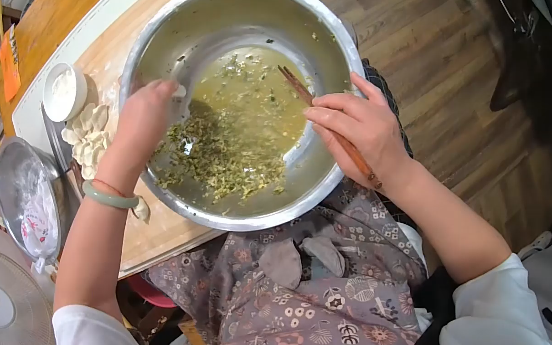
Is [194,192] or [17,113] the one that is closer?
[194,192]

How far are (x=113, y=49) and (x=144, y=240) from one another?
40.8cm

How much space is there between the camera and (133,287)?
87.9cm

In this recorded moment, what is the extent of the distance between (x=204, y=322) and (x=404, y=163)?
466mm

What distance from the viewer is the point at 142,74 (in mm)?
376

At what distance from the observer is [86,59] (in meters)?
0.476

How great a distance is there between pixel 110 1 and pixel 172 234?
54.4cm

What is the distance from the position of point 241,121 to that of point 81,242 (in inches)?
12.09

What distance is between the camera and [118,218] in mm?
286

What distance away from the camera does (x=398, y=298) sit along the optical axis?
0.793ft

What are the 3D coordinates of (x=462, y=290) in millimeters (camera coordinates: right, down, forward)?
(213, 137, 247)

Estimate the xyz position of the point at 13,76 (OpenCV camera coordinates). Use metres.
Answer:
(-0.812, -0.282, 0.544)

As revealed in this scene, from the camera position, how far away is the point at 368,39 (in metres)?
0.890

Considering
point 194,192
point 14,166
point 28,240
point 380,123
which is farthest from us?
point 14,166

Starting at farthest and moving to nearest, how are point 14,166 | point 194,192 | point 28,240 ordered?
point 14,166, point 28,240, point 194,192

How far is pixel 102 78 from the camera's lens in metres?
0.482

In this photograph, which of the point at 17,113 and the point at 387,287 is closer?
the point at 387,287

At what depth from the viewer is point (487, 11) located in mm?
803

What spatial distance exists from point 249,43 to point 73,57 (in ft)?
1.539

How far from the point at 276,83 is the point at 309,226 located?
9.43 inches

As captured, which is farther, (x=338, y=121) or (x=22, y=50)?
(x=22, y=50)

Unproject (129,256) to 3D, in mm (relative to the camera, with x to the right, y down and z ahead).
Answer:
(-322, 194, 546)

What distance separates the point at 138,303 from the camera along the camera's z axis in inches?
32.77
